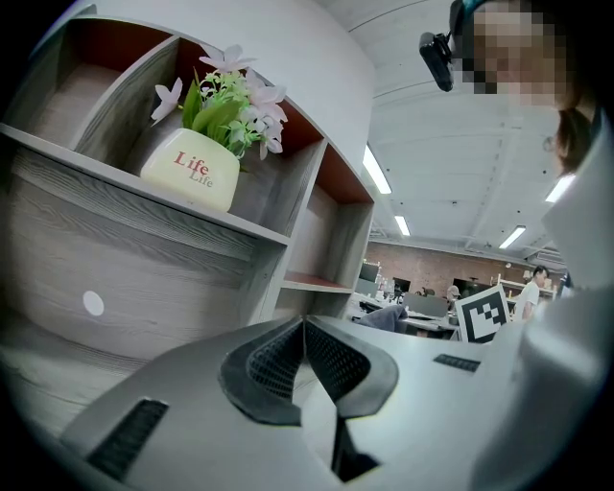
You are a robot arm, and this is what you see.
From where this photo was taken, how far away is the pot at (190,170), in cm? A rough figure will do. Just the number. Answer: 12
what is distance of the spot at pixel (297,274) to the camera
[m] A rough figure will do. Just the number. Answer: 0.36
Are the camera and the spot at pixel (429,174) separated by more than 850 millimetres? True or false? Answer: true
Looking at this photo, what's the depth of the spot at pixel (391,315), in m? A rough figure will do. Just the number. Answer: 0.18
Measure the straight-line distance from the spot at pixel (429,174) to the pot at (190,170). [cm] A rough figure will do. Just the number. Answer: 291
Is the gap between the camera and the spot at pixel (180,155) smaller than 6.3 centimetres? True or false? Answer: false
